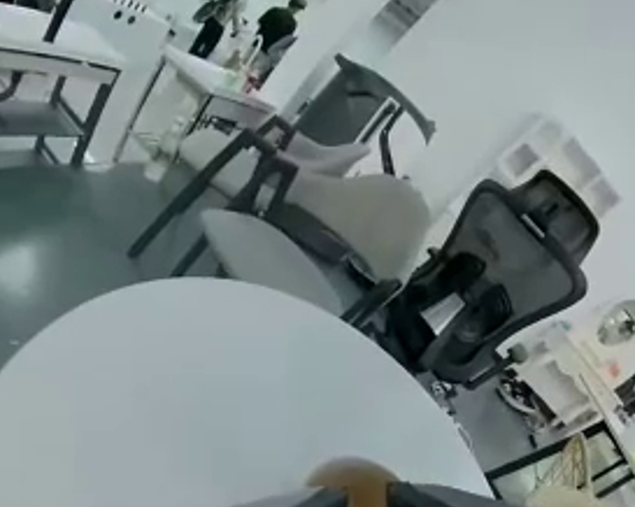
What's the distance from my viewpoint to the point at <615, 173>? Answer: approximately 2.38 m
Depth difference? the point at <352, 187> vs. the point at <191, 433>. Answer: approximately 0.89 m
Who's farther from the camera here, the point at <452, 112> or the point at <257, 115>? Answer: the point at <452, 112>
